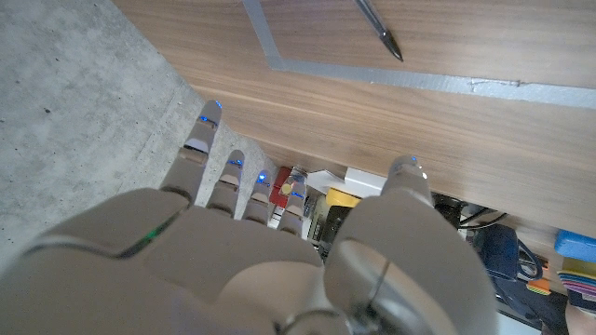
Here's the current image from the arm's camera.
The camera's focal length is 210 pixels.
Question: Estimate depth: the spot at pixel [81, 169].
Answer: 11.4 in

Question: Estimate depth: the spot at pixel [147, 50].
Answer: 12.8 in

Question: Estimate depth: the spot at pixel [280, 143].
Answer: 18.9 in

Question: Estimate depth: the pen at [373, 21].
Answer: 6.4 in

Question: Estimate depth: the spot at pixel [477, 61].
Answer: 6.4 in

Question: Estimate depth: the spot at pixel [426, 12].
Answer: 5.7 in

